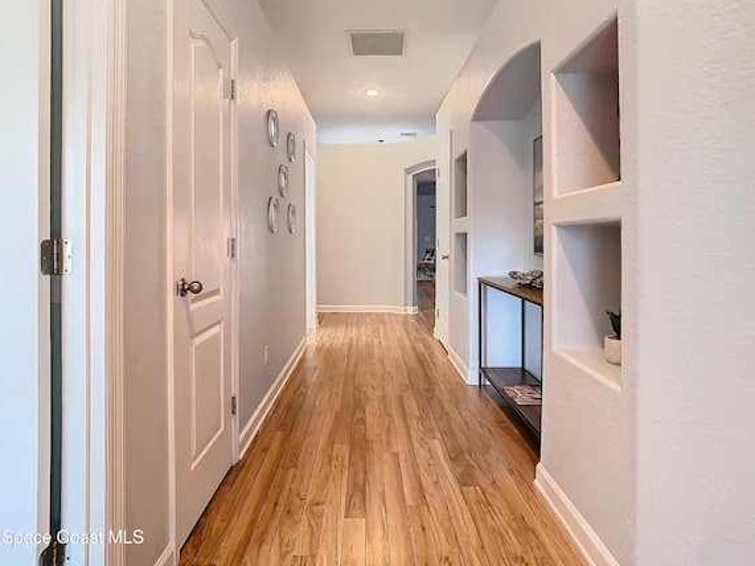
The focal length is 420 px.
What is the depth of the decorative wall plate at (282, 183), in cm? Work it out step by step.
Edge pixels: (283, 164), (283, 197)
True size ≈ 25.1 cm
Size in pixels = 197 - 164 = 33 px
Distance = focal length · true size / size in pixels = 420 · 25.1 / 33 = 319.5 cm
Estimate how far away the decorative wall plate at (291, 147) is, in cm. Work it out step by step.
Edge pixels: (291, 131), (291, 162)
True size ≈ 25.4 cm
Size in pixels = 162 - 131 = 31 px
Distance = focal length · true size / size in pixels = 420 · 25.4 / 31 = 344.1 cm
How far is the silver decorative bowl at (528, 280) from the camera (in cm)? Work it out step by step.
Edge pixels: (508, 276), (543, 278)
True size ≈ 21.9 cm
Size in pixels = √((543 - 508)² + (278 - 276)²) = 35 px
Distance = focal length · true size / size in pixels = 420 · 21.9 / 35 = 262.8 cm
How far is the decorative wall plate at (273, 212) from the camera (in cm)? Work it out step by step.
Edge pixels: (274, 196), (271, 233)
True size ≈ 25.4 cm
Size in pixels = √((274 - 271)² + (233 - 196)²) = 37 px
Distance = focal length · true size / size in pixels = 420 · 25.4 / 37 = 288.3 cm
